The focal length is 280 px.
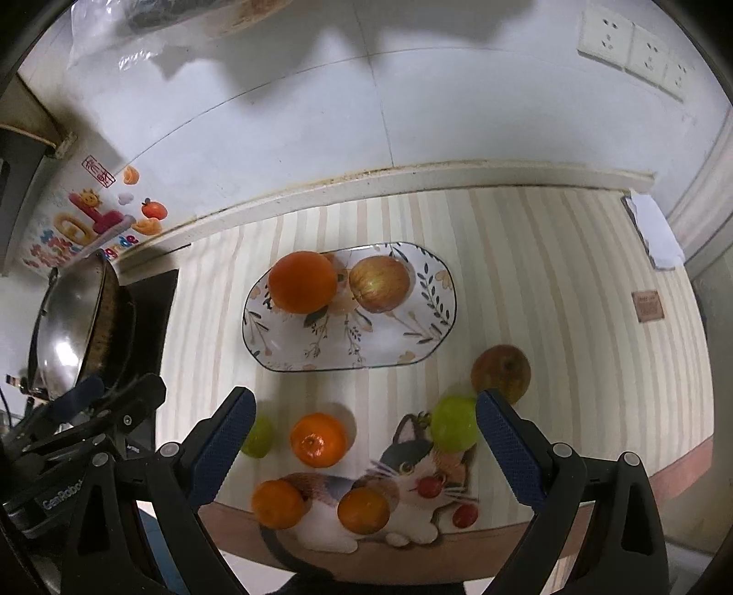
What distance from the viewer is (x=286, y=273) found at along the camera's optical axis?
31.3 centimetres

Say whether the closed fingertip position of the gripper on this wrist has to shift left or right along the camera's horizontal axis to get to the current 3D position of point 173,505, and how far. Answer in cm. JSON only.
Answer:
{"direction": "left", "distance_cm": 4.6}

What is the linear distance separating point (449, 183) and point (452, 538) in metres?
0.490

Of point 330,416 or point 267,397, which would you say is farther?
point 267,397

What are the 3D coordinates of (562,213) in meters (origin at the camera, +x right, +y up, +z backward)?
(0.314, 0.153, -0.349)

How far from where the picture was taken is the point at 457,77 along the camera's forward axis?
23.7cm

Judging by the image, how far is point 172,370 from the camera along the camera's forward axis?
0.398 metres

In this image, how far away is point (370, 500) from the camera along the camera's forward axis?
0.238 meters

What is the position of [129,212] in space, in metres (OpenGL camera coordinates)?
(-0.470, 0.196, -0.394)

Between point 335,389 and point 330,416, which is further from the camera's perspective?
point 335,389

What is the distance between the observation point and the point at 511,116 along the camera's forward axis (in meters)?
0.277

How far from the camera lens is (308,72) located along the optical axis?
23.3cm

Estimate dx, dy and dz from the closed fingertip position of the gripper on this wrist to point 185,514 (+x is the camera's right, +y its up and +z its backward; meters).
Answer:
(-0.041, -0.009, 0.088)

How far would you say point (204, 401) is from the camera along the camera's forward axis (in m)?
0.365

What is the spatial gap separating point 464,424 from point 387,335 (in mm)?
138

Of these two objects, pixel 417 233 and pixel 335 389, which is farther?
pixel 417 233

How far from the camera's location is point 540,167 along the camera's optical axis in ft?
1.131

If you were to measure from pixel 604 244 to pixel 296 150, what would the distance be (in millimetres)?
489

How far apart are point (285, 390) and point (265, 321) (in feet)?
0.326

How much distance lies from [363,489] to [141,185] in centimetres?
56.9

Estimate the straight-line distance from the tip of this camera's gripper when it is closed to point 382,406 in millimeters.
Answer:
201

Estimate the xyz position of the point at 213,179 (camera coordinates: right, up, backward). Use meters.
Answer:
(-0.245, 0.211, -0.377)

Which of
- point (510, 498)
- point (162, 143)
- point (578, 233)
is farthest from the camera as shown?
point (578, 233)

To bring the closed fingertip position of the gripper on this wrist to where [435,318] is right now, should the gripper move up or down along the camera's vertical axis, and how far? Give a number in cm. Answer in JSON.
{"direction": "up", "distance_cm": 2.7}

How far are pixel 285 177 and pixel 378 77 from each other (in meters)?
0.215

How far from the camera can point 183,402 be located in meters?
0.371

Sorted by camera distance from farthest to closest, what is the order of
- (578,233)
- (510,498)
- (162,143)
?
(578,233), (162,143), (510,498)
